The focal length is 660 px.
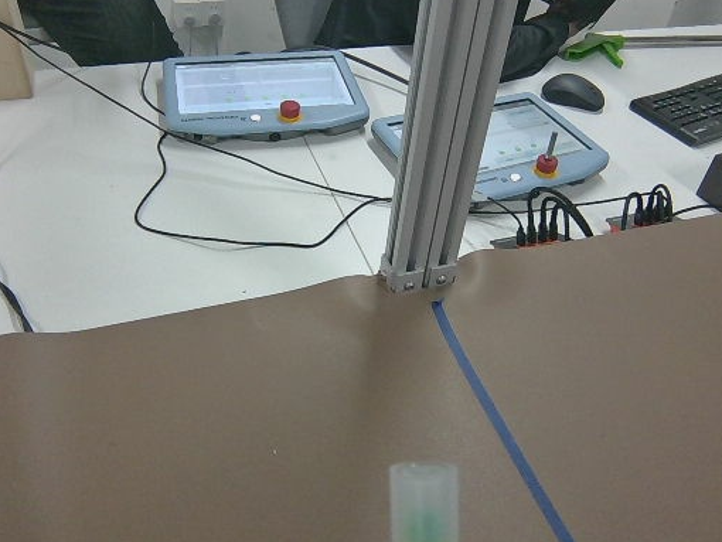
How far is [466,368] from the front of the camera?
54.8cm

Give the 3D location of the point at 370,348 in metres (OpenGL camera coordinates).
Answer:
(0.008, -0.066, -0.555)

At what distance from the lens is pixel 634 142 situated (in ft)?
3.439

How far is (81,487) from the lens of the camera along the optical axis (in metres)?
0.451

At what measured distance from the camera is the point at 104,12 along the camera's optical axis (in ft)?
3.924

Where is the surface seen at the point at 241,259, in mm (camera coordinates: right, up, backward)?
(-141, 14, -781)

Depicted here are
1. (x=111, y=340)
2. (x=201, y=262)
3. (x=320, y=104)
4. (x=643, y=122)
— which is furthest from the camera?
(x=643, y=122)

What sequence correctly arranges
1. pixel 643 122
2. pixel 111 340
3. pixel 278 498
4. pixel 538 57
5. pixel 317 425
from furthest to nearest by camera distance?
pixel 538 57, pixel 643 122, pixel 111 340, pixel 317 425, pixel 278 498

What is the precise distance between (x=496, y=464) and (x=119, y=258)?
497 millimetres

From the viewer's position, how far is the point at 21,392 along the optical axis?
0.500 meters

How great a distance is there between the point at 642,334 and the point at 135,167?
0.669 meters

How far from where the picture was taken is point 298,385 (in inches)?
20.62

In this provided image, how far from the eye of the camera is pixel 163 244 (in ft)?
2.596

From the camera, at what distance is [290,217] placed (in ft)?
2.776

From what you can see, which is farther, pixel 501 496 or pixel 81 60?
pixel 81 60

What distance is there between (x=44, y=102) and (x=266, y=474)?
78.3 cm

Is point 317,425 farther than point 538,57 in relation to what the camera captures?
No

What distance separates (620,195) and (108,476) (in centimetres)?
76.7

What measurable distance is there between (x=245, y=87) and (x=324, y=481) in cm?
72.0

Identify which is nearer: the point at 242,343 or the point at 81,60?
the point at 242,343

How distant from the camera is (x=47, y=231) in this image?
31.19 inches

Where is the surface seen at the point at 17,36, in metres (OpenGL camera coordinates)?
(-0.491, 0.337, -0.946)

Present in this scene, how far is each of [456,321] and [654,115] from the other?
72.4 cm
